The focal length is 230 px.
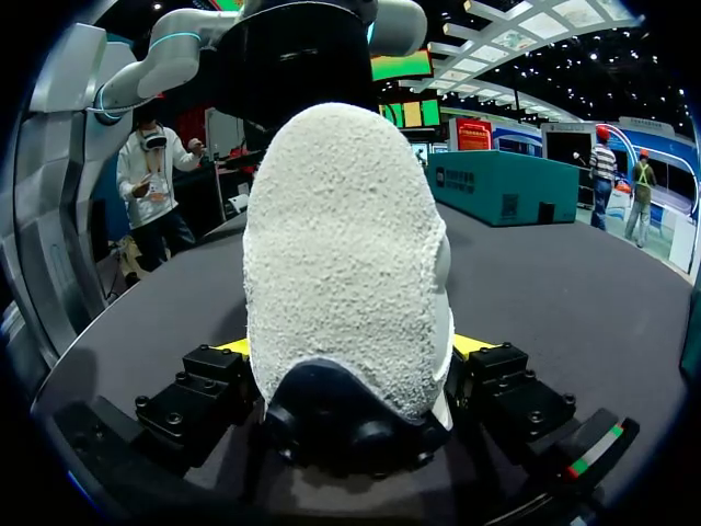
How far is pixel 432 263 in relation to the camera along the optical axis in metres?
0.062

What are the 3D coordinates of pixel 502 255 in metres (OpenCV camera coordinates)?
(0.195, 0.004, 0.258)

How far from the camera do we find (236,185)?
203.3 centimetres

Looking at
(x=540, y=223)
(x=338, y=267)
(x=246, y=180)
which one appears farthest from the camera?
(x=246, y=180)

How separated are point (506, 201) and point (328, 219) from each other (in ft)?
1.363

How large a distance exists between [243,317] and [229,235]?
1.167ft

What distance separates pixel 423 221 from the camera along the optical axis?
0.064m

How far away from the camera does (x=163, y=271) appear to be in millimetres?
302

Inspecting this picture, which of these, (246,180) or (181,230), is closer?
(181,230)

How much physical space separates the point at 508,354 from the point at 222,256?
0.386 meters

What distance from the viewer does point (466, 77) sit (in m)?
4.558

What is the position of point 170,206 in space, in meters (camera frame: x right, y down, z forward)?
(-1.127, -0.287, 1.087)

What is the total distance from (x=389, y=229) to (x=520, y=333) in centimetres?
15.0

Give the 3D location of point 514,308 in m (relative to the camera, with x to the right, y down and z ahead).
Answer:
(0.138, 0.047, 0.160)

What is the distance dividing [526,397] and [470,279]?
0.611ft

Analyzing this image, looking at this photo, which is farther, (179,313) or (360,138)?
(179,313)

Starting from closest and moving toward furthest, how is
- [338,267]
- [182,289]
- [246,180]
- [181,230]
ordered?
[338,267] < [182,289] < [181,230] < [246,180]

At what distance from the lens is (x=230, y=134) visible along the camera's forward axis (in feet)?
13.071

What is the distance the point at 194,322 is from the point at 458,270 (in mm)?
277

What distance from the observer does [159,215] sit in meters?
0.994

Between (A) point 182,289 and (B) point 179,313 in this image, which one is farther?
(A) point 182,289

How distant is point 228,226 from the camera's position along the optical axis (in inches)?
22.42

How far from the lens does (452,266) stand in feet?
0.810
